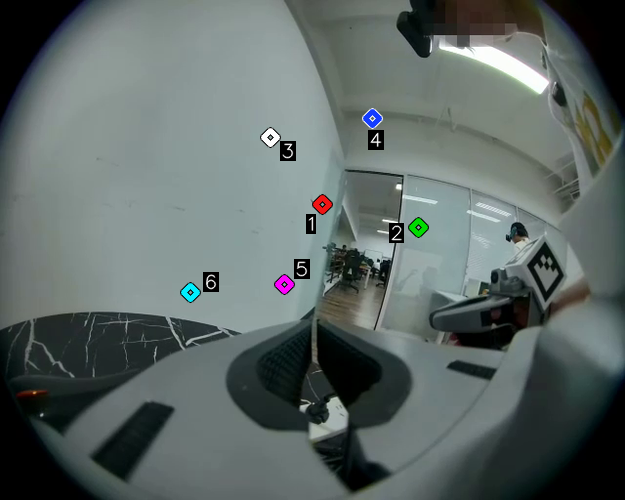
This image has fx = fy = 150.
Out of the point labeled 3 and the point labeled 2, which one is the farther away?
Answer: point labeled 2
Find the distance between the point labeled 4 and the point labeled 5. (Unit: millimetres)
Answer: 2738
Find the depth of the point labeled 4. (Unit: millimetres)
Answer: 1785
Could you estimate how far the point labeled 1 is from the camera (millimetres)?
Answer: 1498
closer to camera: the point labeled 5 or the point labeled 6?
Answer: point labeled 6
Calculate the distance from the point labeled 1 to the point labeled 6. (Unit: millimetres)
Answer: 1355
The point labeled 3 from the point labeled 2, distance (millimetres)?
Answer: 1990
